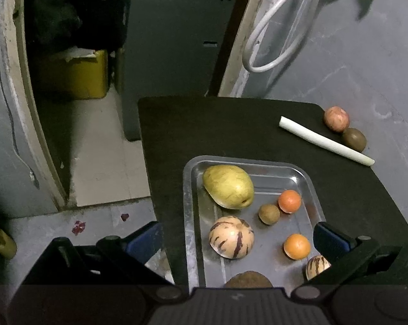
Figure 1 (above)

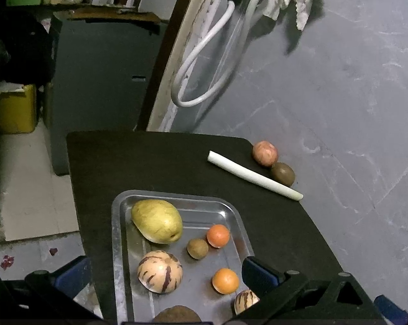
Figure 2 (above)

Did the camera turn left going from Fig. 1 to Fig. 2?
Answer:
No
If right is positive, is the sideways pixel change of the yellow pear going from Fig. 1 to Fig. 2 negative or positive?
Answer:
Negative
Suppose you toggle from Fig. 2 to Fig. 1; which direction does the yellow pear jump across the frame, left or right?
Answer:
Right
